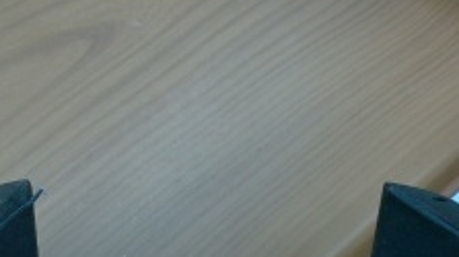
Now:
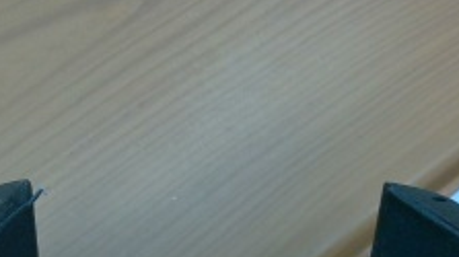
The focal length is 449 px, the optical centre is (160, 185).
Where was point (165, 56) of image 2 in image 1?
[113, 104]
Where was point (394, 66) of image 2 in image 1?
[340, 108]
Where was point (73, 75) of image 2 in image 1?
[19, 127]
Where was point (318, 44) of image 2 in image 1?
[265, 86]
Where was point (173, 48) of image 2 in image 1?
[121, 95]
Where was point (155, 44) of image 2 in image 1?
[102, 91]
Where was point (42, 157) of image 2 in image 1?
out of view
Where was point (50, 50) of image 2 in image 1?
out of view
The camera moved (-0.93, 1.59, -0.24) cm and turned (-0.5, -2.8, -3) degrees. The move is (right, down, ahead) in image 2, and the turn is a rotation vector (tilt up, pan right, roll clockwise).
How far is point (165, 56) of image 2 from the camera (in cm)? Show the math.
Same point in image 1: (113, 104)
Lens distortion: small
With the camera's turn undone = (113, 104) rotated by (0.5, 2.8, 3) degrees = (139, 98)
Parallax in y = 98 - 56 = 42 px
Pixels from centre = 98 - 185 = -87 px
Depth = (focal length × move down - pixels from centre × move ahead) / parallax = (449 × 1.59 - (-87) × (-0.24)) / 42 = (713.91 - 20.88) / 42 = 693.03 / 42 = 16.5 cm
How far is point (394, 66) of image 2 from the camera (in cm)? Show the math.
Same point in image 1: (340, 108)
Lens distortion: small
With the camera's turn undone = (340, 108) rotated by (0.5, 2.8, 3) degrees = (370, 113)
Parallax in y = 113 - 66 = 47 px
Pixels from centre = 113 - 185 = -72 px
Depth = (focal length × move down - pixels from centre × move ahead) / parallax = (449 × 1.59 - (-72) × (-0.24)) / 47 = (713.91 - 17.28) / 47 = 696.63 / 47 = 14.8 cm
